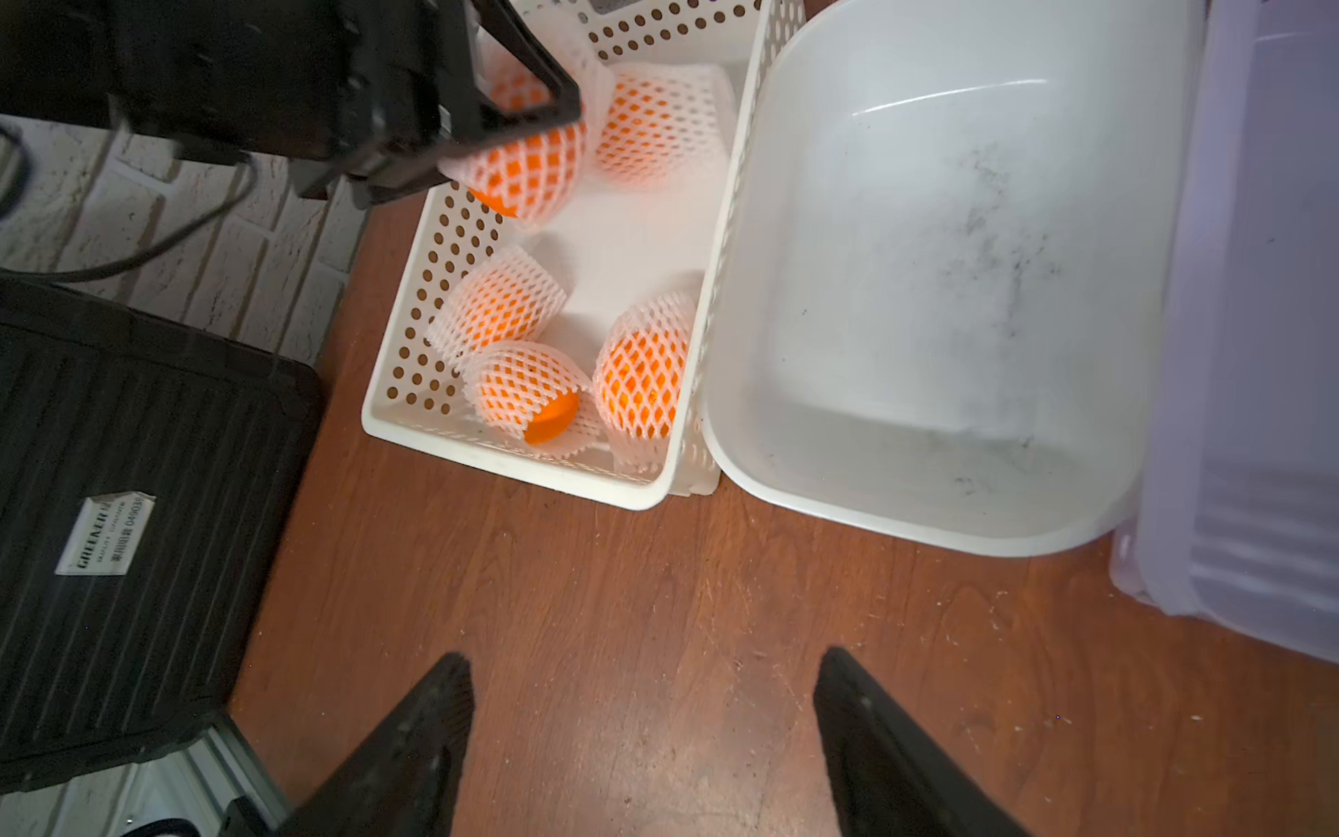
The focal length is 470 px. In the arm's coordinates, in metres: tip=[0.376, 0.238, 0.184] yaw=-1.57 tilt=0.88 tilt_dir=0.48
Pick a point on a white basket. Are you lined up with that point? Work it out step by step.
White basket: pixel (616, 266)
Where the gripper would land if it went straight down: (812, 610)
Gap right in the image ≈ -0.120 m
Gap up in the image ≈ 0.219 m
Image right, in the arm's axes = (cos(yaw), sin(yaw)) = (cos(-1.57), sin(-1.57)) = (0.001, -1.000)
Image up, in the arm's axes = (-sin(yaw), cos(yaw)) = (1.000, 0.001)
Move = gap right × image right + gap up × image up = -0.120 × (0.001, -1.000) + 0.219 × (1.000, 0.001) = (0.219, 0.120) m
Goal = tip + move = (0.376, 0.238) + (0.219, 0.120) = (0.595, 0.358) m
Distance to move = √(0.219² + 0.120²) = 0.250 m
Lined up (within 0.02 m)? 0.250 ≥ 0.02, so no
